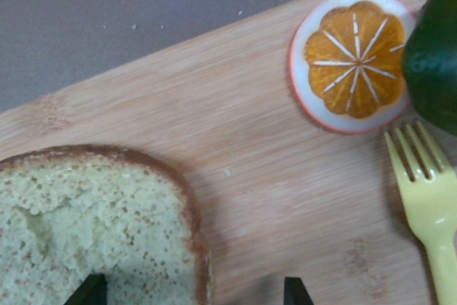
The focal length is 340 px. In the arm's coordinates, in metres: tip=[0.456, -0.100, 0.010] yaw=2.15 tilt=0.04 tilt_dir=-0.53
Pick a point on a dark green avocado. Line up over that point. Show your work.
Dark green avocado: pixel (450, 53)
Going straight down, the gripper lands at: (197, 288)
Offset right in the image ~ 0.084 m
Offset up in the image ~ 0.101 m
Image right, in the arm's axes = (cos(yaw), sin(yaw)) = (cos(2.15), sin(2.15)) = (-0.547, 0.837)
Image up, in the arm's axes = (-sin(yaw), cos(yaw)) = (-0.837, -0.547)
Move = offset right * image right + offset up * image up = 0.084 * (-0.547, 0.837) + 0.101 * (-0.837, -0.547) = (-0.130, 0.015) m
Target = tip + move = (0.456, -0.100) + (-0.130, 0.015) = (0.326, -0.085) m
Length of the move = sqrt((-0.130)**2 + 0.015**2) = 0.131 m
Lined up before the move (within 0.02 m)? 0.131 >= 0.02, so no
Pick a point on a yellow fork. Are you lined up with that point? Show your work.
Yellow fork: pixel (432, 197)
Going straight down, the gripper lands at: (197, 288)
Offset right in the image ~ 0.104 m
Offset up in the image ~ 0.046 m
Image right, in the arm's axes = (cos(yaw), sin(yaw)) = (cos(2.15), sin(2.15)) = (-0.547, 0.837)
Image up, in the arm's axes = (-sin(yaw), cos(yaw)) = (-0.837, -0.547)
Move = offset right * image right + offset up * image up = 0.104 * (-0.547, 0.837) + 0.046 * (-0.837, -0.547) = (-0.095, 0.062) m
Target = tip + move = (0.456, -0.100) + (-0.095, 0.062) = (0.361, -0.038) m
Length of the move = sqrt((-0.095)**2 + 0.062**2) = 0.113 m
Lined up (within 0.02 m)? 0.113 >= 0.02, so no
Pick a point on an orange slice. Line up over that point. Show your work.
Orange slice: pixel (347, 45)
Going straight down, the gripper lands at: (197, 288)
Offset right in the image ~ 0.066 m
Offset up in the image ~ 0.111 m
Image right, in the arm's axes = (cos(yaw), sin(yaw)) = (cos(2.15), sin(2.15)) = (-0.547, 0.837)
Image up, in the arm's axes = (-sin(yaw), cos(yaw)) = (-0.837, -0.547)
Move = offset right * image right + offset up * image up = 0.066 * (-0.547, 0.837) + 0.111 * (-0.837, -0.547) = (-0.129, -0.005) m
Target = tip + move = (0.456, -0.100) + (-0.129, -0.005) = (0.327, -0.105) m
Length of the move = sqrt((-0.129)**2 + (-0.005)**2) = 0.129 m
Lined up before the move (within 0.02 m)? 0.129 >= 0.02, so no
